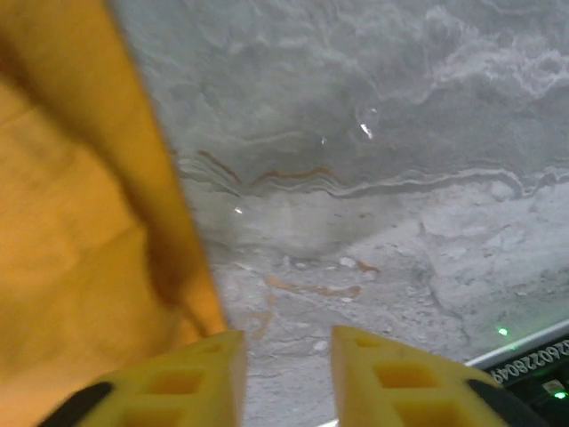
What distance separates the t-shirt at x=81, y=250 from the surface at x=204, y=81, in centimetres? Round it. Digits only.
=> 5
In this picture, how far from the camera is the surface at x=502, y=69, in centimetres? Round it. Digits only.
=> 9
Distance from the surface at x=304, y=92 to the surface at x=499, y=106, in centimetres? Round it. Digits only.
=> 6
